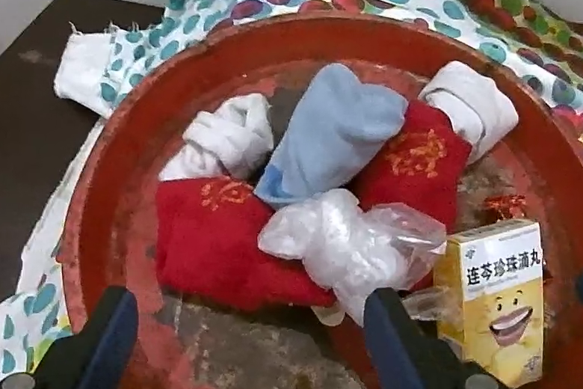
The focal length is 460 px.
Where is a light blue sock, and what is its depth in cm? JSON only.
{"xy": [341, 121], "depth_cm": 21.0}
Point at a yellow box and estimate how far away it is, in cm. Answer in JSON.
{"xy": [491, 269], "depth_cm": 18.8}
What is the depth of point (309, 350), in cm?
22.8
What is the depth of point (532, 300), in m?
0.19
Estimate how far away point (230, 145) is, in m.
0.25
